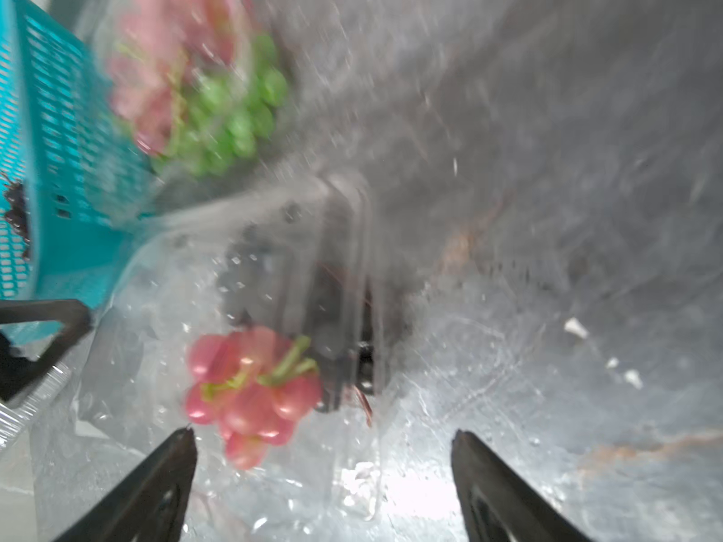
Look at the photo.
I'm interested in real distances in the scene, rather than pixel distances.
The distance of the spot at pixel [32, 52] from the spot at pixel [42, 472] is about 25.4 inches.
The distance separating the spot at pixel [202, 137] and the spot at pixel [525, 491] is roughly 8.5 inches.
In this photo, of the spot at pixel [202, 137] and the spot at pixel [525, 491], the more distant one is the spot at pixel [202, 137].
From the lens, the spot at pixel [42, 472] is about 18.7 inches away.
From where the picture was taken, the spot at pixel [578, 124] is about 5.5 inches away.
From the viewpoint of this photo, the spot at pixel [256, 181] is 8.8 inches away.
Along the camera's viewing axis, the spot at pixel [32, 52] is 8.0 inches out.
The vector from the spot at pixel [627, 44] to the spot at pixel [578, 124] has a length of 1.2 inches.
